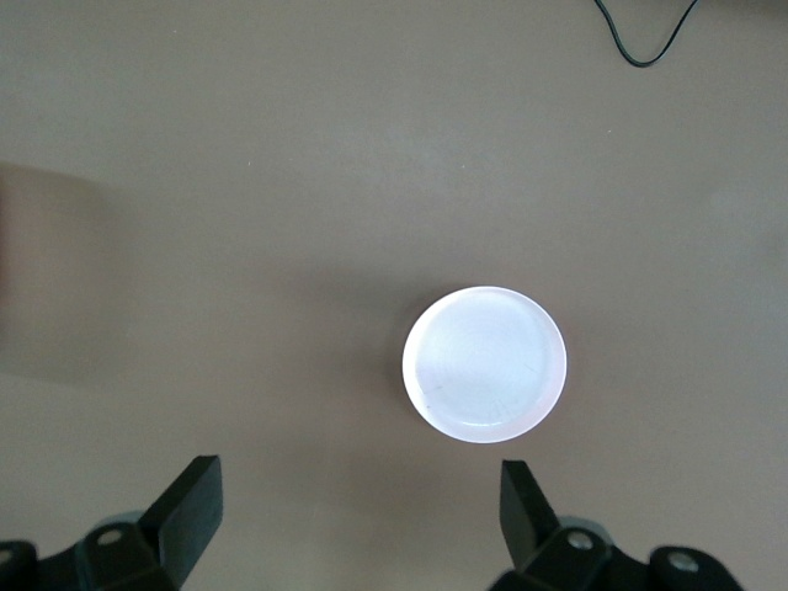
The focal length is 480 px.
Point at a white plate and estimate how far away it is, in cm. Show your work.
Position in the image: (485, 351)
Edge pixels: (403, 365), (565, 365)
Size in the image = 565 − 403 = 162 px
Actual size ≈ 18.5 cm
Depth = focal length × actual size ÷ size in the image = 480 × 18.5 ÷ 162 = 54.8 cm
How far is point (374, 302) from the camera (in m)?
0.558
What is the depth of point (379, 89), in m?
0.519
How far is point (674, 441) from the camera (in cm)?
56.3
